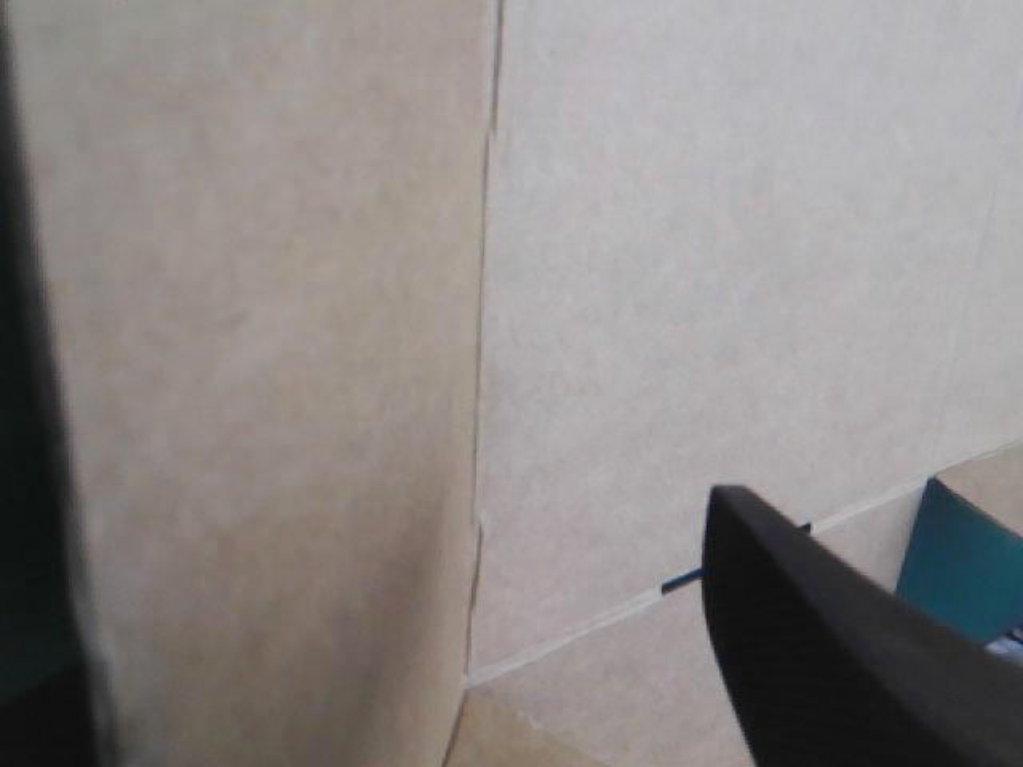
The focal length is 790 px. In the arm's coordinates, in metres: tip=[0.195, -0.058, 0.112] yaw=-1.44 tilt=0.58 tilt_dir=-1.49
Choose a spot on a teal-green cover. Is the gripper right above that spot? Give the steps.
Teal-green cover: pixel (943, 584)
Spot straight below the gripper: (393, 440)
Gap right in the picture ≈ 0.211 m
Gap up in the picture ≈ -0.125 m
Picture right, in the arm's axes = (cos(yaw), sin(yaw)) = (cos(-1.44), sin(-1.44)) = (0.130, -0.991)
Picture up, in the arm's axes = (-sin(yaw), cos(yaw)) = (0.991, 0.130)
Move = gap right × picture right + gap up × picture up = 0.211 × (0.130, -0.991) + (-0.125) × (0.991, 0.130) = (-0.096, -0.225) m
Goal = tip + move = (0.195, -0.058) + (-0.096, -0.225) = (0.099, -0.283) m
Distance to move = √((-0.096)² + (-0.225)²) = 0.245 m
Lined up (within 0.02 m)? 0.245 ≥ 0.02, so no
